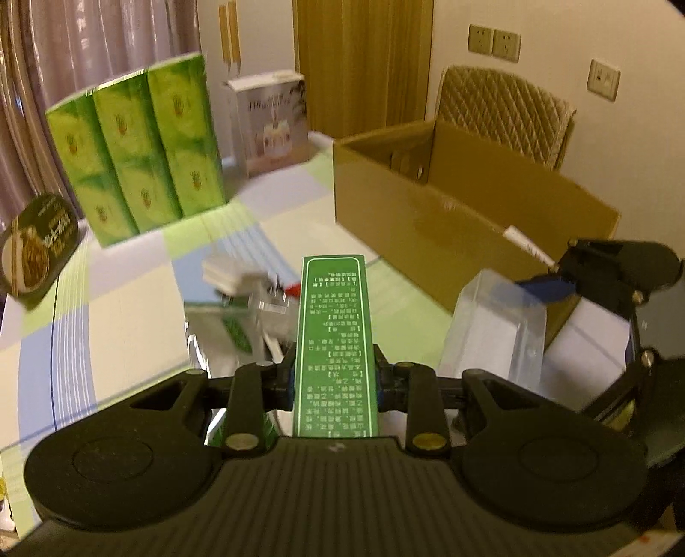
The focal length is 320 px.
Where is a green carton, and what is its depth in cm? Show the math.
Pixel: (334, 343)
Opposite edges: (296, 346), (373, 346)
Size in pixels = 373 - 296 = 77 px
Physical size ≈ 2.9 cm
Distance = focal length * physical size / size in pixels = 320 * 2.9 / 77 = 12.1 cm
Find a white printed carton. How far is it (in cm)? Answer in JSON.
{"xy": [270, 120], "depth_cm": 52.7}
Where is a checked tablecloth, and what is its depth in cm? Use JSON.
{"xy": [129, 308], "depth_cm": 35.3}
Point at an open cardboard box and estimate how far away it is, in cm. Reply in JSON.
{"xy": [450, 214], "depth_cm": 28.1}
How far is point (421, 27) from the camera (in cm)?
75.1
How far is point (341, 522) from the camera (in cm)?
3.9
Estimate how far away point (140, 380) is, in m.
0.285
